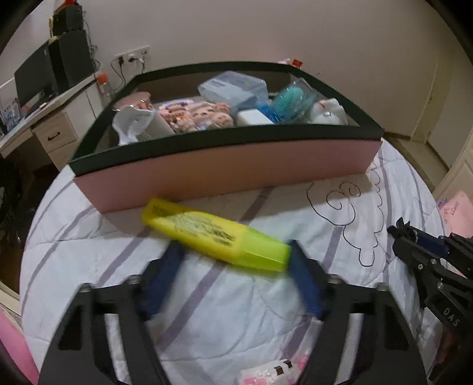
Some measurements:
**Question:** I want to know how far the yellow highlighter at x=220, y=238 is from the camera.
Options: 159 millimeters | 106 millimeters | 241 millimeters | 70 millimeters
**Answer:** 106 millimeters

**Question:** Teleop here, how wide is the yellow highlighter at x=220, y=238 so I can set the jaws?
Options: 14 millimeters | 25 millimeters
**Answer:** 25 millimeters

